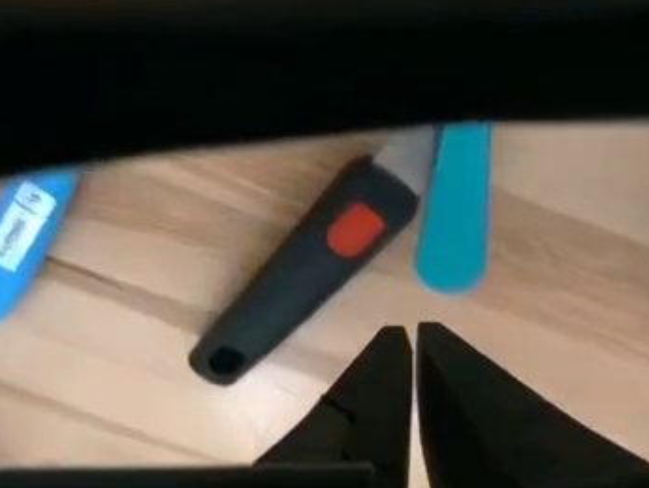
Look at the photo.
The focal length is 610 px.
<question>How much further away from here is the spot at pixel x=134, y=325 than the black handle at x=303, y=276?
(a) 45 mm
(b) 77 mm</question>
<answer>a</answer>
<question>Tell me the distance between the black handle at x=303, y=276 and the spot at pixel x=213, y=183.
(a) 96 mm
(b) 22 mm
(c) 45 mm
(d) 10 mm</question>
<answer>c</answer>
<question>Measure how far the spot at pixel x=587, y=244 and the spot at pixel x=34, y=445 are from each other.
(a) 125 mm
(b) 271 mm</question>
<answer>b</answer>
